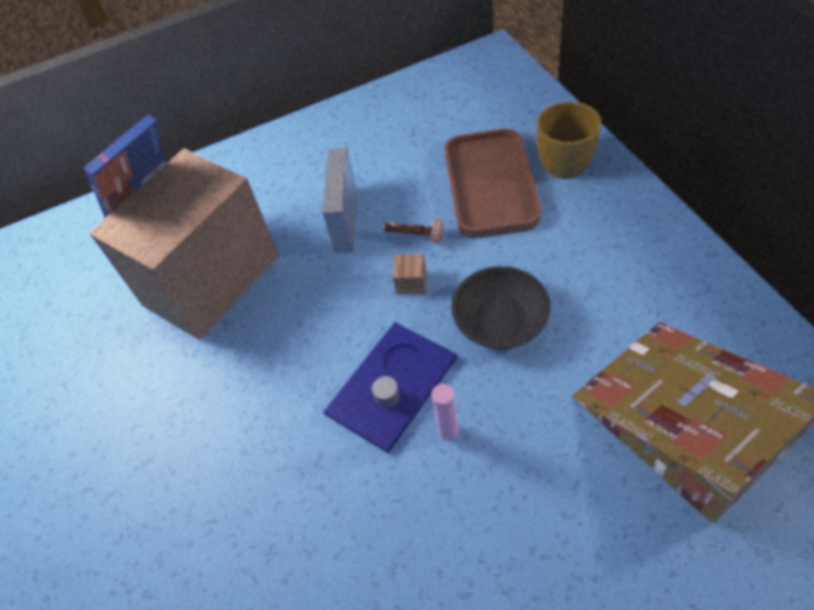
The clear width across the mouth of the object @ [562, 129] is 6.7 centimetres.
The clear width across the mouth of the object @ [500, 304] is 9.4 centimetres.
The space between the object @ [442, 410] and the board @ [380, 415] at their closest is 2.7 centimetres.
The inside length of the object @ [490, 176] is 15.5 centimetres.
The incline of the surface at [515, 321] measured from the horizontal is 2°.
